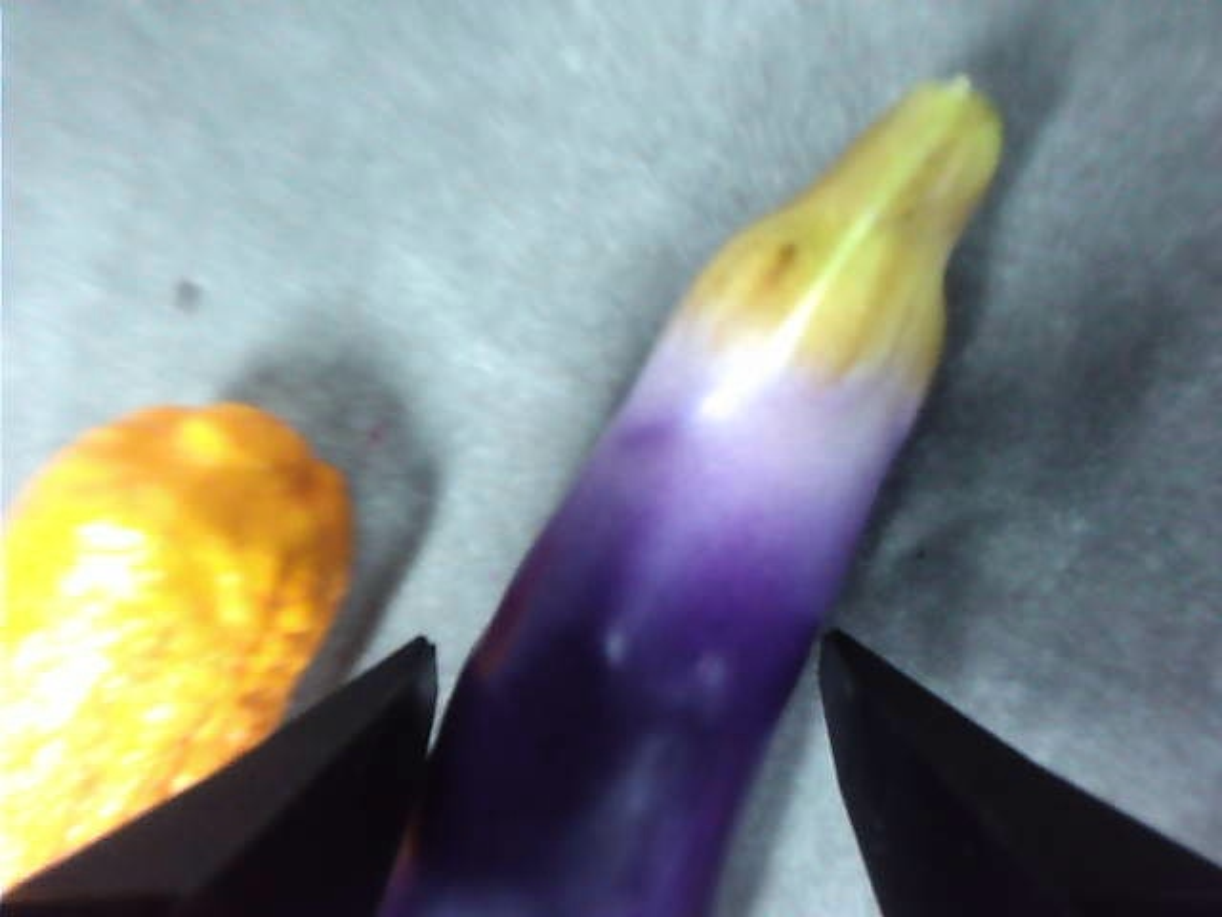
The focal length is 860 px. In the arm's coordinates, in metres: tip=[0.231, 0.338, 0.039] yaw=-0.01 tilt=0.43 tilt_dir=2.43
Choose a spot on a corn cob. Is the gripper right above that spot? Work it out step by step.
Corn cob: at (155, 633)
Where the gripper would land: (633, 662)
Error right in the image ≈ -0.062 m
Error up in the image ≈ 0.003 m
Image right, in the arm's axes = (cos(yaw), sin(yaw)) = (cos(-0.01), sin(-0.01)) = (1.000, -0.010)
Image up, in the arm's axes = (-sin(yaw), cos(yaw)) = (0.010, 1.000)
Move = error right * image right + error up * image up = -0.062 * (1.000, -0.010) + 0.003 * (0.010, 1.000) = (-0.062, 0.004) m
Goal = tip + move = (0.231, 0.338) + (-0.062, 0.004) = (0.169, 0.342) m
Distance to move = sqrt((-0.062)^2 + 0.004^2) = 0.062 m
Lined up (within 0.02 m)? 0.062 >= 0.02, so no
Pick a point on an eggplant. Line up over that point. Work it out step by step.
Eggplant: at (669, 652)
Where the gripper would land: (633, 662)
Error right in the image ≈ 0.012 m
Error up in the image ≈ 0.010 m
Image right, in the arm's axes = (cos(yaw), sin(yaw)) = (cos(-0.01), sin(-0.01)) = (1.000, -0.010)
Image up, in the arm's axes = (-sin(yaw), cos(yaw)) = (0.010, 1.000)
Move = error right * image right + error up * image up = 0.012 * (1.000, -0.010) + 0.010 * (0.010, 1.000) = (0.012, 0.010) m
Goal = tip + move = (0.231, 0.338) + (0.012, 0.010) = (0.243, 0.348) m
Distance to move = sqrt(0.012^2 + 0.010^2) = 0.016 m
Lined up before moving (within 0.02 m)? 0.016 < 0.02, so yes
